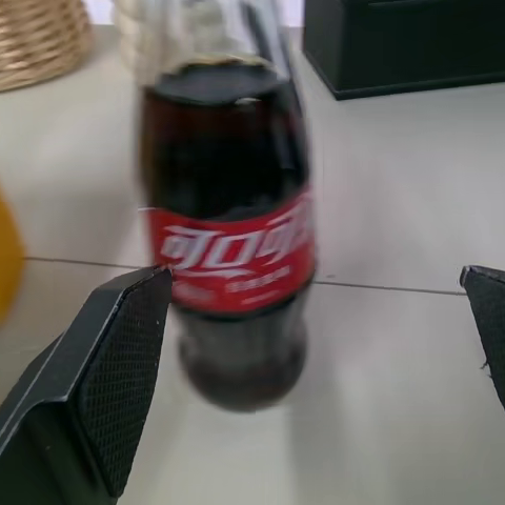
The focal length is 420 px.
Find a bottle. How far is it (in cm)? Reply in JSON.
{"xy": [224, 162], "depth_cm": 10.3}
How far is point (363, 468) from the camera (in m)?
0.168
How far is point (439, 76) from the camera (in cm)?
37.8
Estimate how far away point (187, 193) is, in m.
0.108
